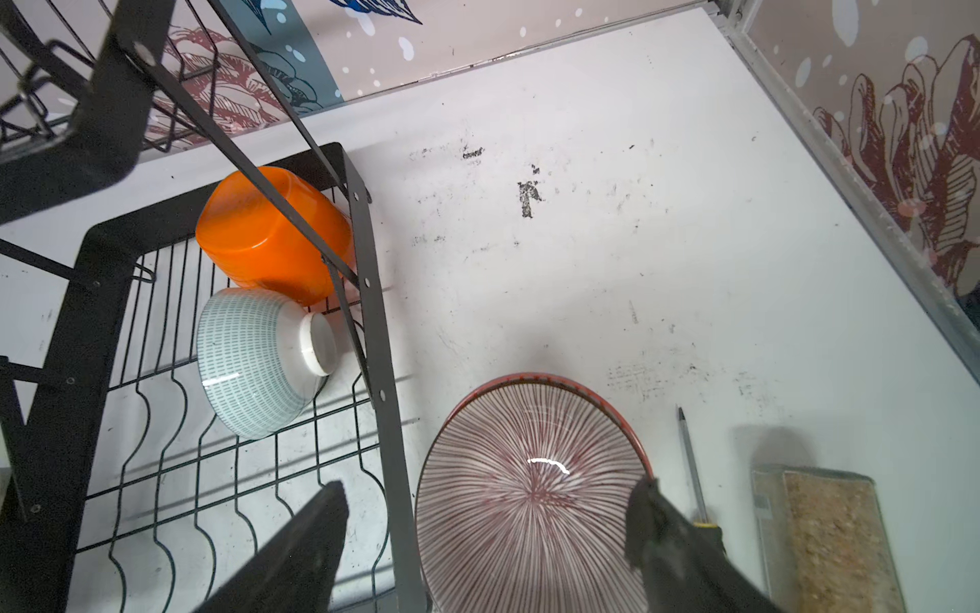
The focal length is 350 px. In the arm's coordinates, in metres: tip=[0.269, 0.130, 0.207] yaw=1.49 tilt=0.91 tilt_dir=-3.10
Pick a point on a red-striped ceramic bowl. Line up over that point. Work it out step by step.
Red-striped ceramic bowl: pixel (530, 478)
Where the gripper would land: (513, 485)
Gap right in the image ≈ 0.009 m
Gap up in the image ≈ 0.004 m
Image right, in the arm's axes = (cos(yaw), sin(yaw)) = (cos(1.49), sin(1.49)) = (0.081, 0.997)
Image up, in the arm's axes = (-sin(yaw), cos(yaw)) = (-0.997, 0.081)
Move = gap right * image right + gap up * image up = 0.009 * (0.081, 0.997) + 0.004 * (-0.997, 0.081) = (-0.003, 0.009) m
New position = tip + move = (0.269, 0.130) + (-0.003, 0.009) = (0.266, 0.139) m
Distance to move = sqrt((-0.003)^2 + 0.009^2) = 0.009 m
Lined up to begin with (within 0.02 m)? 0.009 < 0.02, so yes
